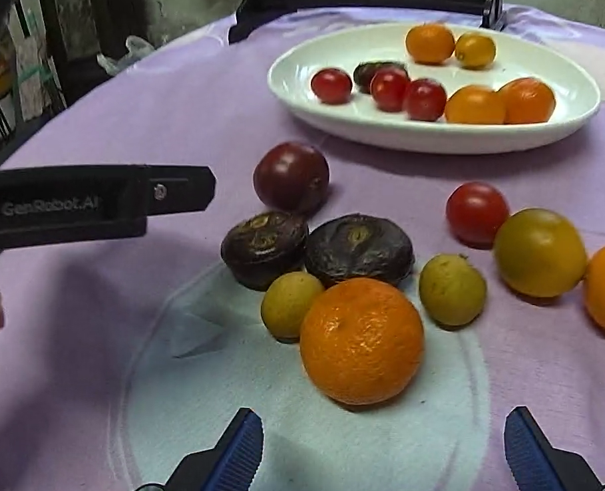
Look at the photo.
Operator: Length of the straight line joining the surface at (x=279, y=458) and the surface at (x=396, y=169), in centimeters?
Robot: 17.5 centimeters
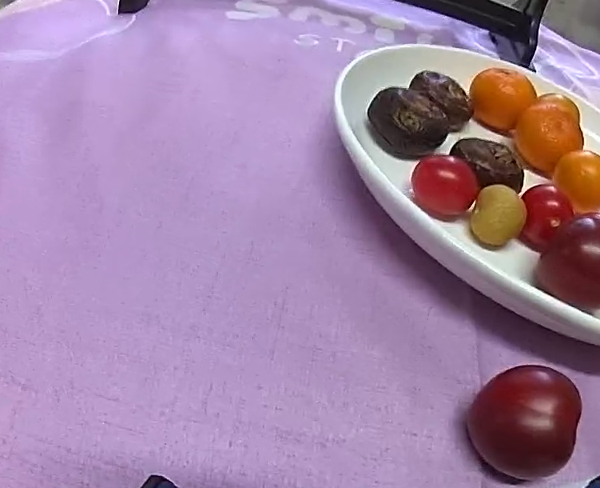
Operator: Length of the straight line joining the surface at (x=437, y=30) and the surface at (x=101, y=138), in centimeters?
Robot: 32.2 centimeters
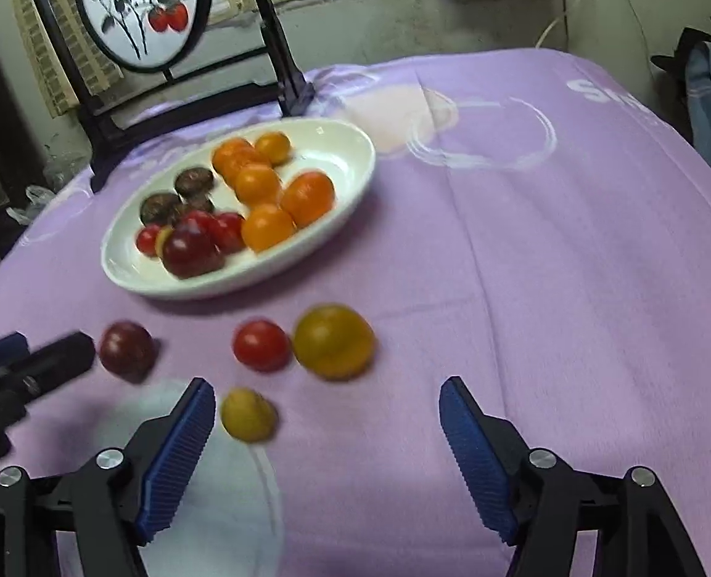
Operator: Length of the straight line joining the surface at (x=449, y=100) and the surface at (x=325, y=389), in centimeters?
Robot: 34.8 centimeters
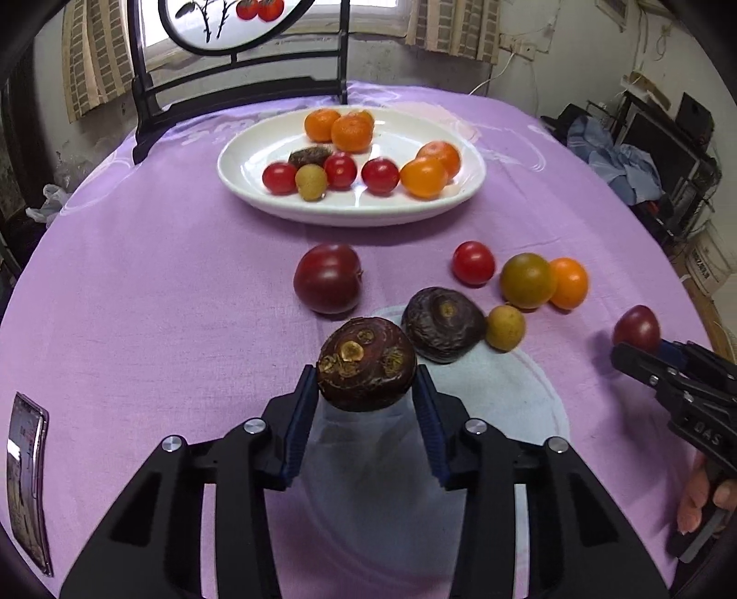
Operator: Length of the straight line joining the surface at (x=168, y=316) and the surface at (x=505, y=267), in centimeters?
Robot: 22.8 centimeters
